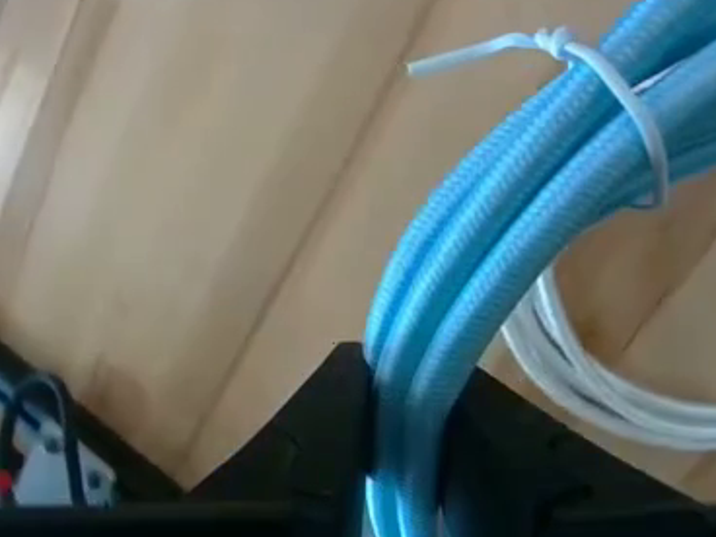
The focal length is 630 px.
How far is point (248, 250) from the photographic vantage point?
0.302 metres

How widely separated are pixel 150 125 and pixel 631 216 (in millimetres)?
223

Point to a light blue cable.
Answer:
[567, 162]

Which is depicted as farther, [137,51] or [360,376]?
[137,51]

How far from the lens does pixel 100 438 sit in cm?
33.1

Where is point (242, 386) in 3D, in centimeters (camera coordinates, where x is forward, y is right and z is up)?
(31.3, -5.8, -5.9)

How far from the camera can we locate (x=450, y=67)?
26.4 centimetres

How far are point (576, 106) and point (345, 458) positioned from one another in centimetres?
5.2

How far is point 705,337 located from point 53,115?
1.058ft

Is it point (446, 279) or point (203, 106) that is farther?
point (203, 106)

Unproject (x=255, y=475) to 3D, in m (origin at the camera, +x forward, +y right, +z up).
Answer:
(0.064, -0.010, -0.021)

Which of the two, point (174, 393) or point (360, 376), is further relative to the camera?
point (174, 393)

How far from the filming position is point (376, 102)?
0.902ft

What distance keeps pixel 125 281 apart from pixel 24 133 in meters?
0.098

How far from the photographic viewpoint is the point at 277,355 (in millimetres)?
305

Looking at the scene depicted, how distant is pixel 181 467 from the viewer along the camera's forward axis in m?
0.329

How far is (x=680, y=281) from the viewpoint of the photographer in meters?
0.251

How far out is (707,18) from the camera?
0.081 metres
